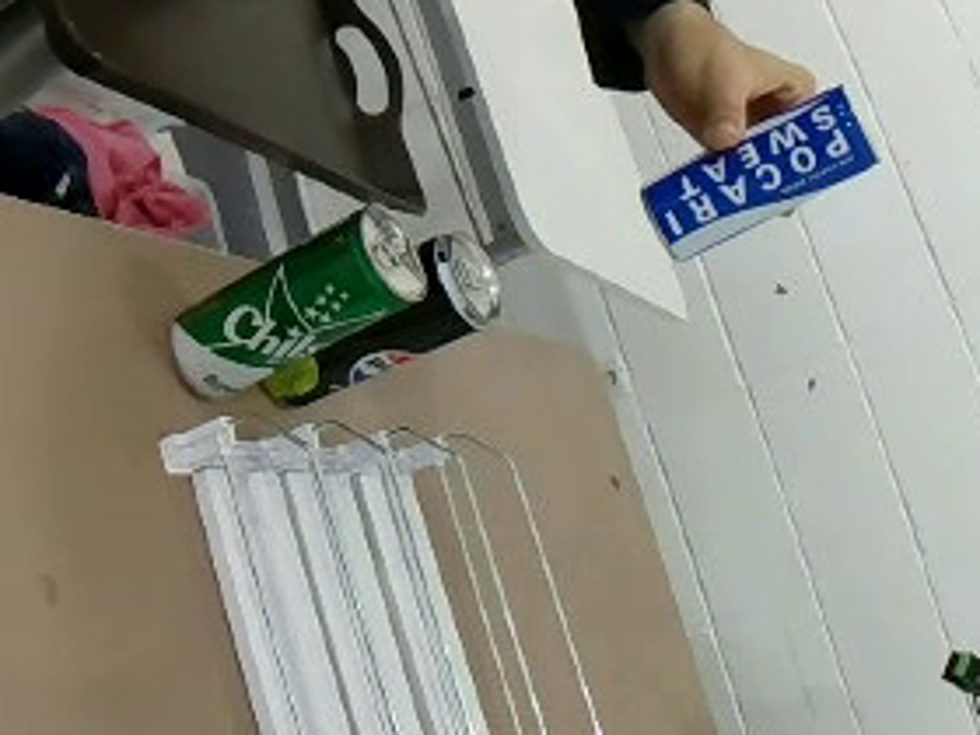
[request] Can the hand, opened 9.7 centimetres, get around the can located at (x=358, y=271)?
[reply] Yes
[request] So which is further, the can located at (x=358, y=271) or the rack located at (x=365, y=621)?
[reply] rack
